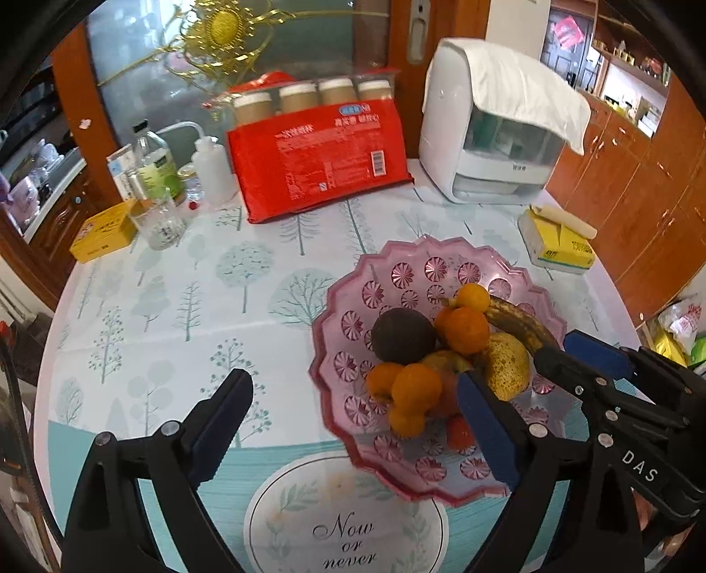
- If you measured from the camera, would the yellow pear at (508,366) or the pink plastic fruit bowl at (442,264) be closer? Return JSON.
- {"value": "yellow pear"}
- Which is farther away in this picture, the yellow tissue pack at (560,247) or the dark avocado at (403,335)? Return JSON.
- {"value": "yellow tissue pack"}
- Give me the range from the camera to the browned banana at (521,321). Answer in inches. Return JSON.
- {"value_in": 9.6}
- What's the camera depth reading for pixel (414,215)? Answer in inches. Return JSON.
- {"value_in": 16.8}
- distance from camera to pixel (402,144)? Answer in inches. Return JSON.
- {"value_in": 16.1}
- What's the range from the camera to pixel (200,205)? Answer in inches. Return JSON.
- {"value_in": 17.6}
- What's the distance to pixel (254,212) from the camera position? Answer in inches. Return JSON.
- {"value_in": 15.0}
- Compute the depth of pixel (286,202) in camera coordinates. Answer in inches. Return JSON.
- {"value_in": 15.0}
